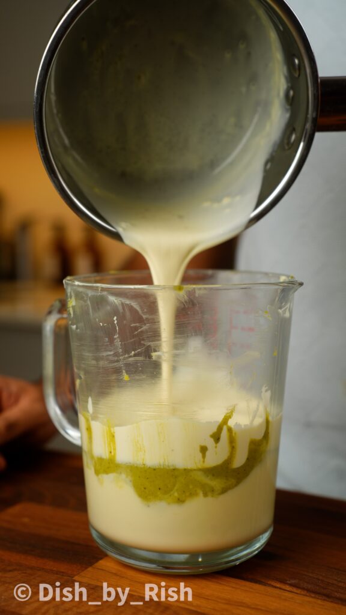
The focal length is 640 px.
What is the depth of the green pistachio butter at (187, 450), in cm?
48.8
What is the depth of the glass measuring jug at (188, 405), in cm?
49.1
